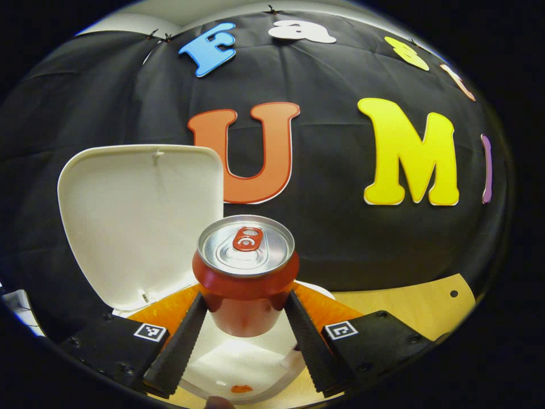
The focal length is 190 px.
Estimate depth: the surface at (359, 162).
It's about 38.7 cm away.

Distance from camera: which is greater, the surface at (356, 114) or the surface at (271, 261)?
the surface at (356, 114)

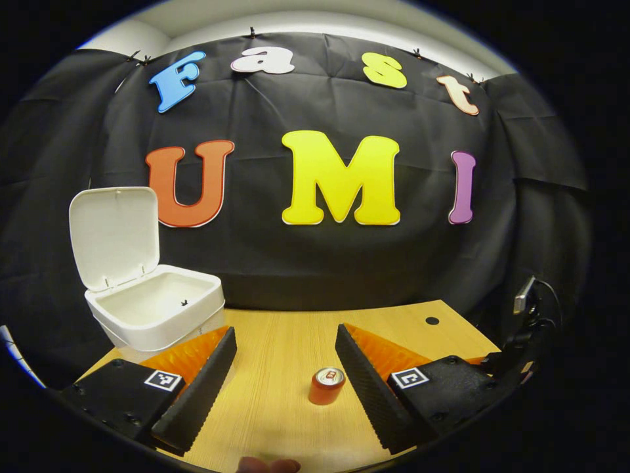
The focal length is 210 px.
Estimate depth: the surface at (450, 155).
It's about 55.7 cm away.

Distance from camera: which is greater, the surface at (254, 193) or the surface at (187, 382)?
the surface at (254, 193)

